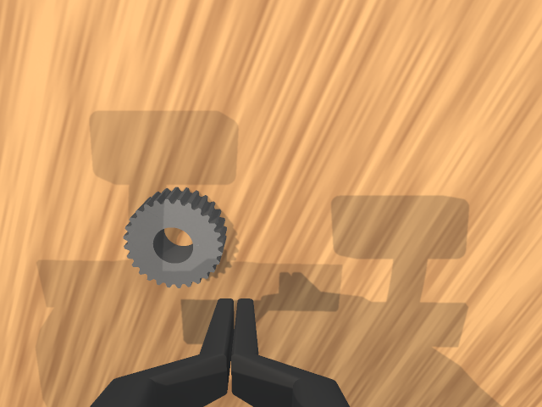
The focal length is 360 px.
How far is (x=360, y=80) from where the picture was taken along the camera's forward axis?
141mm

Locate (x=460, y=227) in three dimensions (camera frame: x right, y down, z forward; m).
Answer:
(0.086, 0.011, 0.163)

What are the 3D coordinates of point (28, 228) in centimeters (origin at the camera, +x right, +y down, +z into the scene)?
(-11.0, 1.1, 16.3)

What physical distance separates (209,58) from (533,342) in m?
0.208

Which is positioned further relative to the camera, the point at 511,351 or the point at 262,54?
the point at 511,351

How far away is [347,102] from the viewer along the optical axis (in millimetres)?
144

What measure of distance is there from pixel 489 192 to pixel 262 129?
0.336 ft

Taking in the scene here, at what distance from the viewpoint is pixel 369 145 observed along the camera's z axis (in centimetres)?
15.0

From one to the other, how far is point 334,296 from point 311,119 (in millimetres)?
85

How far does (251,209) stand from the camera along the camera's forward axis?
0.160 metres

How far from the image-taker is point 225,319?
0.097 m

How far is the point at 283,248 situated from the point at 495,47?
4.62 inches

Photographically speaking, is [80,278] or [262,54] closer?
[262,54]

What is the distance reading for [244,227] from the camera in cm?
16.3

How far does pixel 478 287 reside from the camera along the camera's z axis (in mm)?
174

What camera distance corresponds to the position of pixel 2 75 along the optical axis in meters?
0.141
